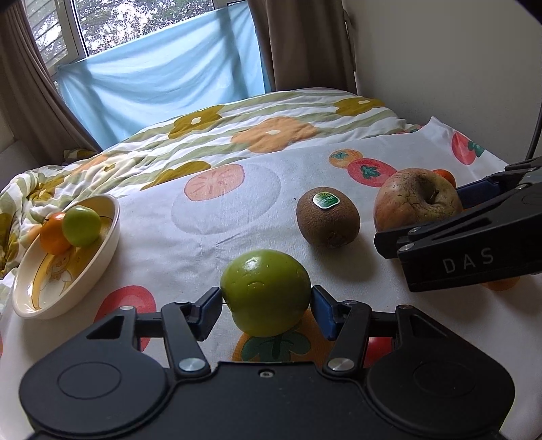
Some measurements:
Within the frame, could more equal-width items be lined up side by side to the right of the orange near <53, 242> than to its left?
yes
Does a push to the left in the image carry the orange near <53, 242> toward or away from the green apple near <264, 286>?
away from
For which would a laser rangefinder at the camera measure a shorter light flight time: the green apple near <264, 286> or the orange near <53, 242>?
the green apple
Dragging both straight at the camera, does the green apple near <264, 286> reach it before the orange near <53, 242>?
yes
